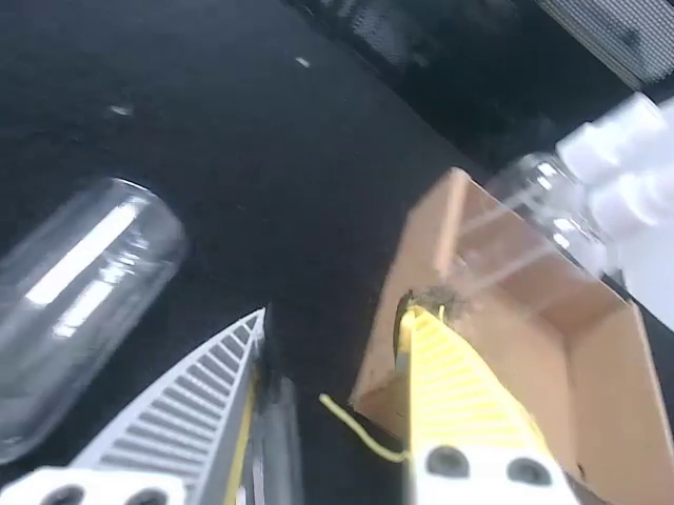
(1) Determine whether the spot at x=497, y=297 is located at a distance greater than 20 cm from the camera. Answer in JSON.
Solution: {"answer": true}
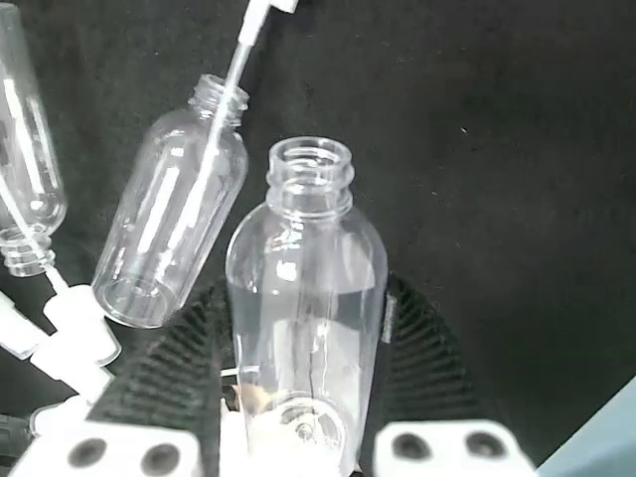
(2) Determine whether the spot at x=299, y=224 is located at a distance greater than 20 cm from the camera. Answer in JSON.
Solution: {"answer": false}
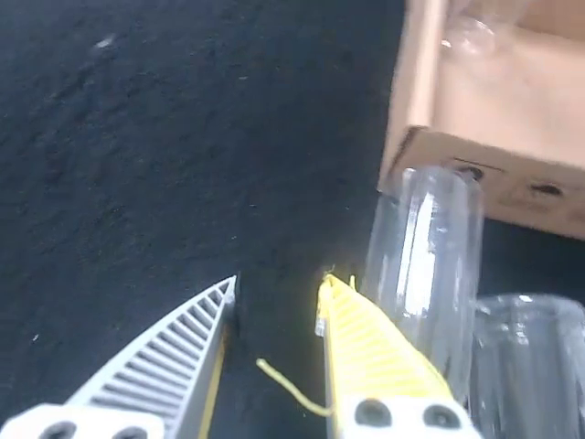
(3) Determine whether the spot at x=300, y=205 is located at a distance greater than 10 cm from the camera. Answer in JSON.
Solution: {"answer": true}
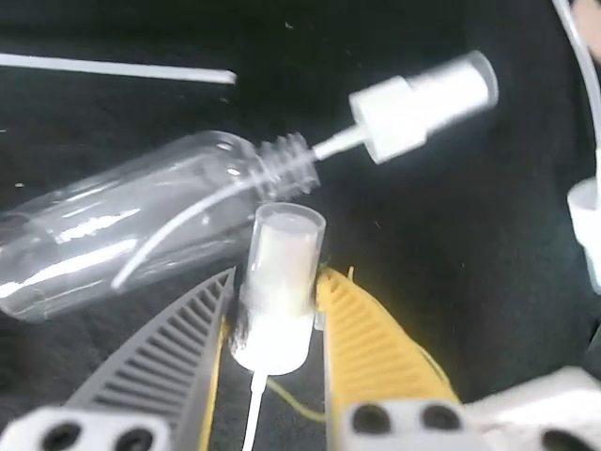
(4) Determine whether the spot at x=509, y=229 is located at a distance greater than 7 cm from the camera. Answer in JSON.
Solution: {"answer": true}
